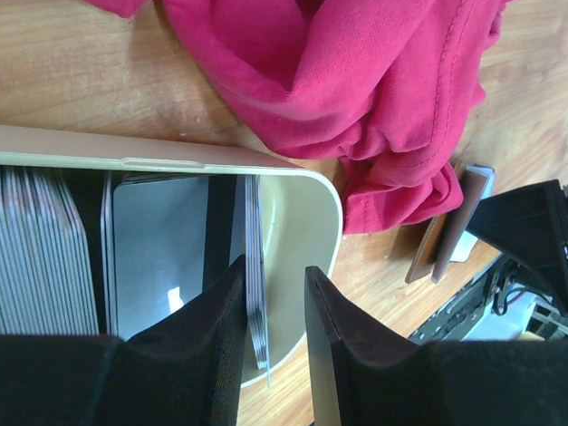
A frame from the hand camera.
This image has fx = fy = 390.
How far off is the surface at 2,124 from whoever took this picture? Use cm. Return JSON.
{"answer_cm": 11.7}
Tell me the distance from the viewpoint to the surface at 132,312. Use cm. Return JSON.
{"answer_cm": 13.2}
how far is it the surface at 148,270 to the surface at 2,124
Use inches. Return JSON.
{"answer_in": 2.5}
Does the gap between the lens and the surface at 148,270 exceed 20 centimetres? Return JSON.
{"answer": false}
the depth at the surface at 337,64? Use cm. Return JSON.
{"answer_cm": 11.6}
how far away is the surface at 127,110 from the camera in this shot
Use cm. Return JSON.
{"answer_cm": 14.1}
